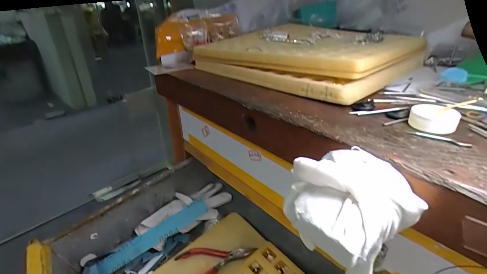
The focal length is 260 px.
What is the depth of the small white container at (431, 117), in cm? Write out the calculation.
Edge pixels: (409, 113), (458, 125)
Physical span ≈ 4.0 cm
Apparent span = √((458 − 409)² + (125 − 113)²) = 50 px
Distance = focal length × physical span / apparent span = 260 × 4.0 / 50 = 20.8 cm
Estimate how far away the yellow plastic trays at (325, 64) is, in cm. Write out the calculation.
Edge pixels: (193, 47), (417, 67)
Physical span ≈ 33.0 cm
Apparent span = √((417 − 193)² + (67 − 47)²) = 225 px
Distance = focal length × physical span / apparent span = 260 × 33.0 / 225 = 38.1 cm
